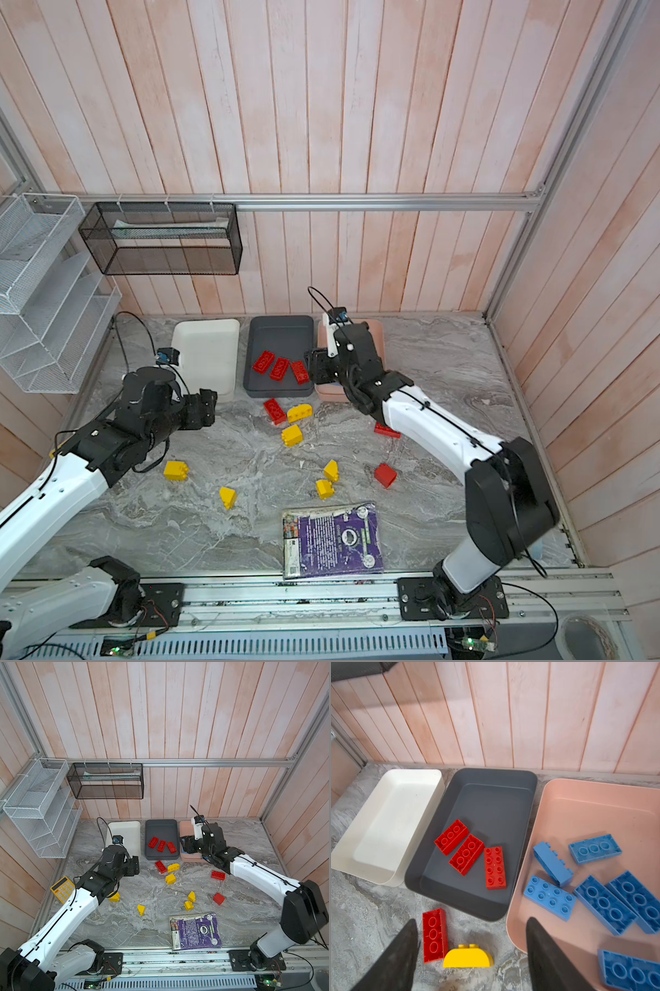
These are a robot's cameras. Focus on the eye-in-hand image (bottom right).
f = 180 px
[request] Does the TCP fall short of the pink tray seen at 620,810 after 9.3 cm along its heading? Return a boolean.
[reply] true
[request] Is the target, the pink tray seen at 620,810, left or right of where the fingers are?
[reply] Right, no doubt.
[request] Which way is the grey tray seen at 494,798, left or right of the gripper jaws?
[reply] I'd say right.
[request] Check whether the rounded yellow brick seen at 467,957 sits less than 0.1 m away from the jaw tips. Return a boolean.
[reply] false
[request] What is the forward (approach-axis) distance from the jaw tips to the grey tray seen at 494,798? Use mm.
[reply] About 322 mm along the axis.
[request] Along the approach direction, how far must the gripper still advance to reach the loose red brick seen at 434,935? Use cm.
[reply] 11.8 cm ahead.
